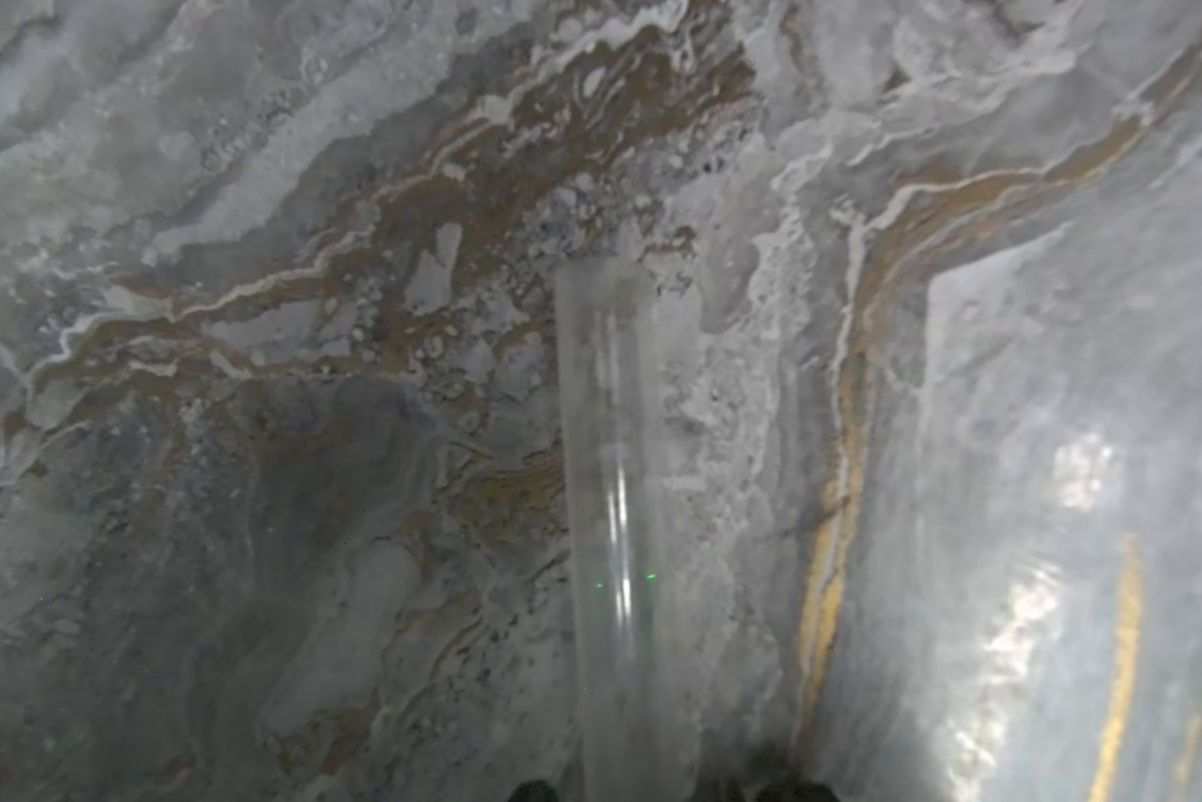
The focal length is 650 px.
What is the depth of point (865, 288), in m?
0.098
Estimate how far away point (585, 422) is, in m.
0.102
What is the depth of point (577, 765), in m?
0.101
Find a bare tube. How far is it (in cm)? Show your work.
Pixel: (604, 290)
Endpoints: (577, 672), (658, 666)
Apparent span = sqrt((658 - 577)^2 + (672 - 666)^2) = 81 px
Actual span: about 1.3 cm
Distance from the camera = focal length * actual span / apparent span = 650 * 1.3 / 81 = 10.4 cm
